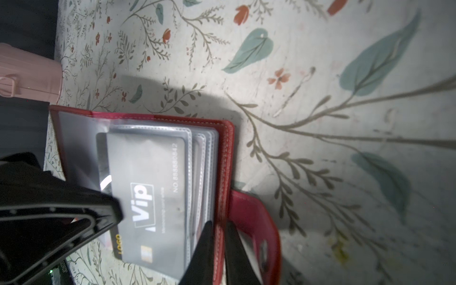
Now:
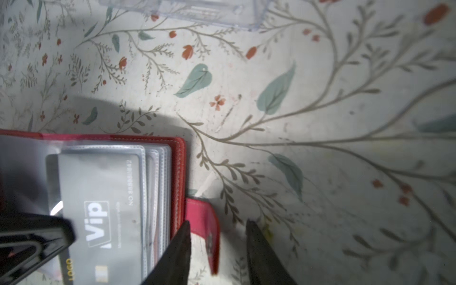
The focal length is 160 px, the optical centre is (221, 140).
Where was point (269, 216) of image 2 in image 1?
[345, 232]
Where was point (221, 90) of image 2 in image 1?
[285, 62]
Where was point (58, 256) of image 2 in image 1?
[109, 231]
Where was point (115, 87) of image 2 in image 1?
[159, 63]
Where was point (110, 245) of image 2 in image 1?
[154, 229]
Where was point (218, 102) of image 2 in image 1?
[279, 79]
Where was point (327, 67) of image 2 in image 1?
out of view
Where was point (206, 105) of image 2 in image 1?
[262, 83]
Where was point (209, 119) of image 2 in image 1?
[265, 100]
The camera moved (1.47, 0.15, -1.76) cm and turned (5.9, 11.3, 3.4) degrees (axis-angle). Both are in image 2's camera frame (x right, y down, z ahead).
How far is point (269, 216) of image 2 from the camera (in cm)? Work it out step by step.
Same point in image 1: (345, 232)
Lens distortion: small, but non-square pixels can throw off triangulation
Estimated depth ≈ 9.5 cm
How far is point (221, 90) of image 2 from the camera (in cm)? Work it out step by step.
Same point in image 1: (285, 62)
Lens distortion: small, but non-square pixels can throw off triangulation
Estimated depth ≈ 11.4 cm
